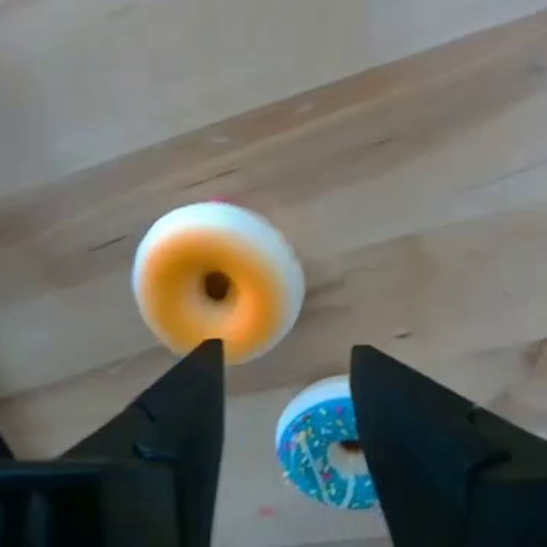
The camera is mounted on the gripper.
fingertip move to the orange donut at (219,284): 0.8 inches left, 0.1 inches up, 1.6 inches forward
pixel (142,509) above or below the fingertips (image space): below
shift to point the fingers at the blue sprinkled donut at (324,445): 0.6 inches right, 2.0 inches down
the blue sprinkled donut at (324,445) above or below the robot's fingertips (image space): below
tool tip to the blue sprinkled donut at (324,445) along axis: 1.4 inches
